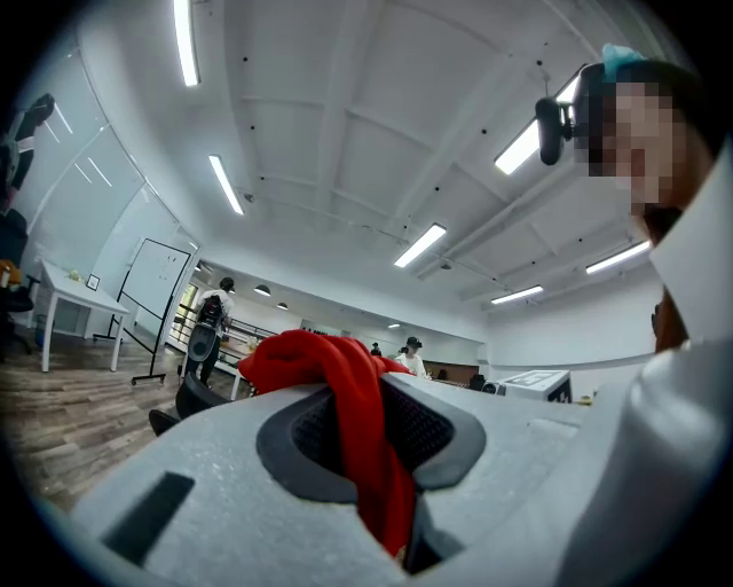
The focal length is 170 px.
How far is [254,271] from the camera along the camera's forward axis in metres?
3.660

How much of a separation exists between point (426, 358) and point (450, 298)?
110.32 inches

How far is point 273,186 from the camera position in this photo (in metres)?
3.124

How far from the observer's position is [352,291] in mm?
4268

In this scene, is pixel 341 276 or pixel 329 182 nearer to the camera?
pixel 329 182

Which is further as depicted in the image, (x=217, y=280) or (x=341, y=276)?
(x=217, y=280)

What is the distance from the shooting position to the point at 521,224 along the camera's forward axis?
7.795 ft

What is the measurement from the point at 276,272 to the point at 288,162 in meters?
2.382

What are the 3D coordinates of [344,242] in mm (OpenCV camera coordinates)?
(-597, -1287, 4502)

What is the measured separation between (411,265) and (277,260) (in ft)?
11.370

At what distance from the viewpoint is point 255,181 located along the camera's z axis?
2.892m

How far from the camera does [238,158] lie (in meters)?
2.203

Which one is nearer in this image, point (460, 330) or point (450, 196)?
point (450, 196)

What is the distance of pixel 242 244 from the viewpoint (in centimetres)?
369.9

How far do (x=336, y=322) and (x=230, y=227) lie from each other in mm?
4444

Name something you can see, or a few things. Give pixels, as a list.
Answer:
- red cloth (361,441)

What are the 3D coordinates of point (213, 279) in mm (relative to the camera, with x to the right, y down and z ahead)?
(-5862, -437, 5359)

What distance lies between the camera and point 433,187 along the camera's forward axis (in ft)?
7.962
